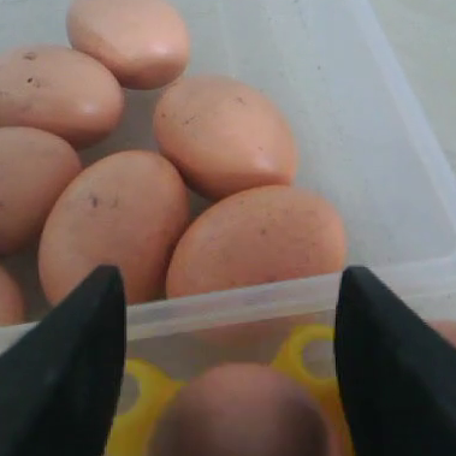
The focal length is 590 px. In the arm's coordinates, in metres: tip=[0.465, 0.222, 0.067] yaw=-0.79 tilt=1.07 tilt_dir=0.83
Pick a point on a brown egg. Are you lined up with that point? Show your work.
Brown egg: at (124, 24)
Spot straight below the gripper: (249, 422)
Error right in the image ≈ -0.046 m
Error up in the image ≈ 0.138 m
Image right, in the arm's axes = (cos(yaw), sin(yaw)) = (cos(-0.79), sin(-0.79)) = (0.704, -0.710)
Image up, in the arm's axes = (-sin(yaw), cos(yaw)) = (0.710, 0.704)
Move = error right * image right + error up * image up = -0.046 * (0.704, -0.710) + 0.138 * (0.710, 0.704) = (0.066, 0.130) m
Target = tip + move = (0.465, 0.222) + (0.066, 0.130) = (0.531, 0.352) m
Distance to move = sqrt(0.066^2 + 0.130^2) = 0.146 m
Lined up (within 0.02 m)? 0.146 >= 0.02, so no
